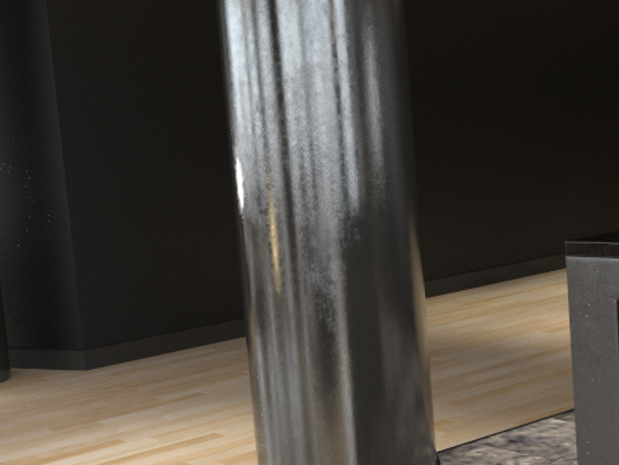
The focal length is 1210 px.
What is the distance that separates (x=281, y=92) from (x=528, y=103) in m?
6.58

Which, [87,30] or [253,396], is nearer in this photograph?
[253,396]

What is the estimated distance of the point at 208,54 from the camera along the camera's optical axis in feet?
25.7

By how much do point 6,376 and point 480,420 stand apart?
3.14 meters

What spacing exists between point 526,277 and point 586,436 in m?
7.18

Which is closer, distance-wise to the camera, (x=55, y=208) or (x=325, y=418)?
(x=325, y=418)

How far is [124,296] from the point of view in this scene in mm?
7476

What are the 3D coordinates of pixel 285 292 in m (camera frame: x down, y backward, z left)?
(0.18, -3.55, 0.07)

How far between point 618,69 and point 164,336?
16.3 feet

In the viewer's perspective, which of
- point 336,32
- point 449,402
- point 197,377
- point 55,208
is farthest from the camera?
point 55,208

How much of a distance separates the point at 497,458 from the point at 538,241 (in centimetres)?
605

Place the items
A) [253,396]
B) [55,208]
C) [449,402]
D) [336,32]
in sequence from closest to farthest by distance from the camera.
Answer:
[336,32] → [253,396] → [449,402] → [55,208]

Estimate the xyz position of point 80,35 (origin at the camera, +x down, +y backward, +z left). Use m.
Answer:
(-1.18, -7.26, 1.37)

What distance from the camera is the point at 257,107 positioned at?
3.54 metres

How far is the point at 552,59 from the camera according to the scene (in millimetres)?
9944

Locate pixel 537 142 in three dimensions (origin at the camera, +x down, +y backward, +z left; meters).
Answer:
(-0.72, -9.86, -1.82)

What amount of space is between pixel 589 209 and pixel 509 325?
2.92 metres

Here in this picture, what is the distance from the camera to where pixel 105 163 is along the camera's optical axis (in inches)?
290

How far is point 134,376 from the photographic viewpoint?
7005mm

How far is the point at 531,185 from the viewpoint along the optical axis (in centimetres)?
983

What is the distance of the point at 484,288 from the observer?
30.7 ft

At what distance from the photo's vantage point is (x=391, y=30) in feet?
11.9
